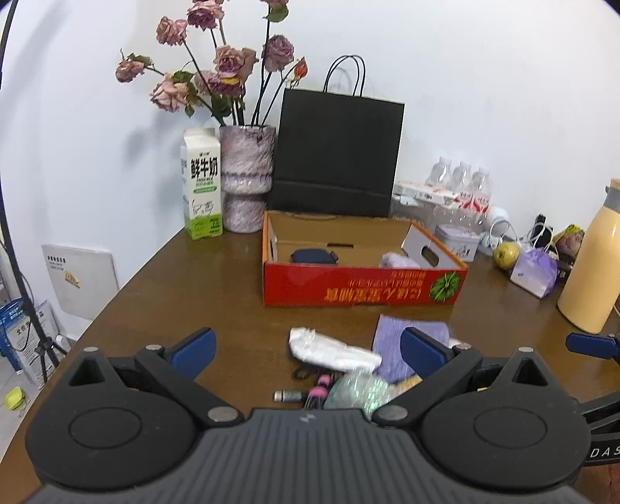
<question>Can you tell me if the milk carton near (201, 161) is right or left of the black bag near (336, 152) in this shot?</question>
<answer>Left.</answer>
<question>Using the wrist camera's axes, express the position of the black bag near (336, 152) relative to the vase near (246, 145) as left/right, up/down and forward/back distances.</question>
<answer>184 millimeters right, then 12 millimeters down, then 18 millimeters forward.</answer>
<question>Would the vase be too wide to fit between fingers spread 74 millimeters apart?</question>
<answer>Yes.</answer>
